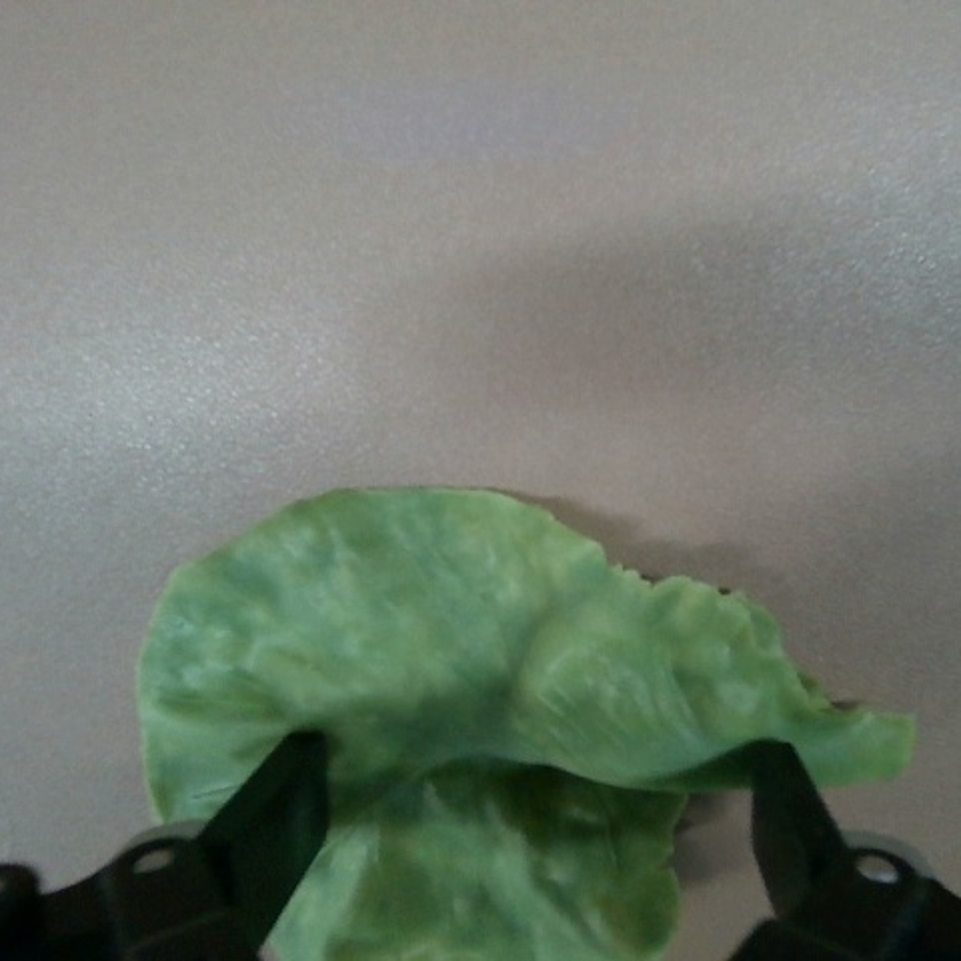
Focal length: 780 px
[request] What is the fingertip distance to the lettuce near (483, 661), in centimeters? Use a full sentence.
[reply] The distance from the fingertips to the lettuce near (483, 661) is 4.4 centimeters.
